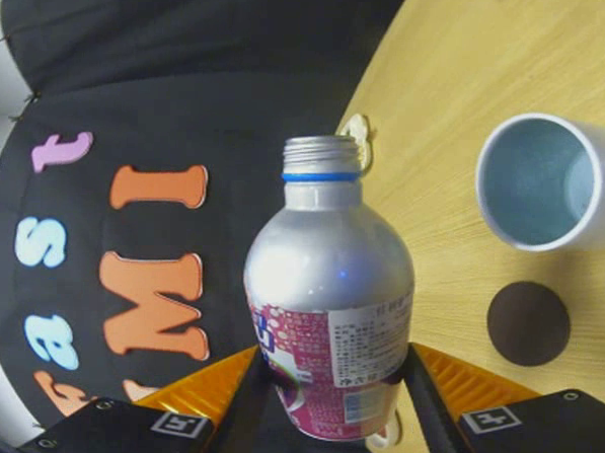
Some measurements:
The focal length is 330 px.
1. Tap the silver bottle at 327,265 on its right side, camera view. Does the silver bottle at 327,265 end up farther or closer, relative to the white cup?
farther
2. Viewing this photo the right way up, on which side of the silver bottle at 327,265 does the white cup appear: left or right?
right
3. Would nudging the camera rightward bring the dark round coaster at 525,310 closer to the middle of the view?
yes
